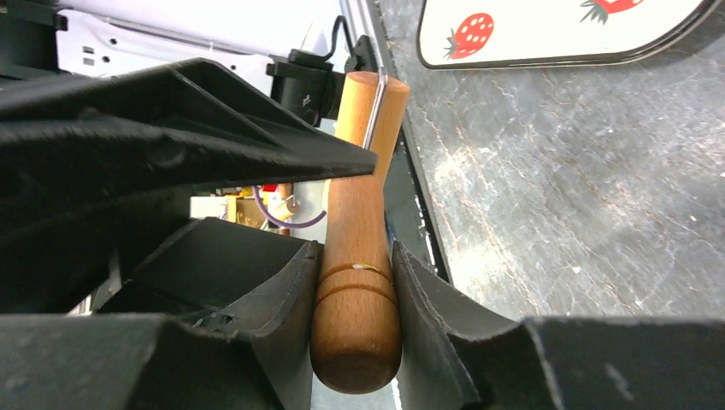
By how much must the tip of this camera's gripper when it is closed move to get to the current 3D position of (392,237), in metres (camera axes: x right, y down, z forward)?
(0.040, 0.020, 0.297)

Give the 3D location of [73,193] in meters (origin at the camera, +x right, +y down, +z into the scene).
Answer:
(-0.063, -0.003, 0.080)

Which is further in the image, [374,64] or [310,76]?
[374,64]

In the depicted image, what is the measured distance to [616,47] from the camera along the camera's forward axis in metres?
0.229

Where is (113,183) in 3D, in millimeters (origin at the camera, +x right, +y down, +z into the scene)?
(-59, -6, 88)

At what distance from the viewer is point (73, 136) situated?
0.250 ft

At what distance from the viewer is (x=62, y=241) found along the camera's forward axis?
10.3 centimetres

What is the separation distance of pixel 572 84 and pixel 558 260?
0.126m

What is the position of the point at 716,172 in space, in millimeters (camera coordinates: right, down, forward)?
(186, -17, 191)

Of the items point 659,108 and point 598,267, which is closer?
point 659,108

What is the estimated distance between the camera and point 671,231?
0.677ft

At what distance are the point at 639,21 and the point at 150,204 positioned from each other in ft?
0.930

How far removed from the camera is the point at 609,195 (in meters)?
0.237

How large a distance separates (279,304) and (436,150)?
33.2 centimetres

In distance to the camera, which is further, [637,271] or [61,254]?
[637,271]

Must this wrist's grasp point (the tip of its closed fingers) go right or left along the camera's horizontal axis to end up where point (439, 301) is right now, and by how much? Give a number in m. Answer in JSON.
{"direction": "right", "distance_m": 0.019}

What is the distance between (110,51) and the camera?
34.7 cm

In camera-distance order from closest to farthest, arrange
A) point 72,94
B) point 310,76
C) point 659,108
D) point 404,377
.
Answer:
point 72,94 < point 404,377 < point 659,108 < point 310,76

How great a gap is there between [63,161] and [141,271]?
7.8 cm

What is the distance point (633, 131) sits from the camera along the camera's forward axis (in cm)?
22.5

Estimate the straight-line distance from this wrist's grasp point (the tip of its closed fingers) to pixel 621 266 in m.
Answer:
0.184

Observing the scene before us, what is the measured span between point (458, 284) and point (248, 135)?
28.1cm

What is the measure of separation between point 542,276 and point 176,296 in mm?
250

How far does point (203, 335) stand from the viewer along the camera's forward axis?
1.64 inches

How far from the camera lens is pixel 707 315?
0.192 m

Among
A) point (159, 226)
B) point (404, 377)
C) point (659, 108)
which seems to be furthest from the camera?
point (659, 108)

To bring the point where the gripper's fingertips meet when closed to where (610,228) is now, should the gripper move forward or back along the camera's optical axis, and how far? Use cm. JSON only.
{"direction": "forward", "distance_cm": 8.6}
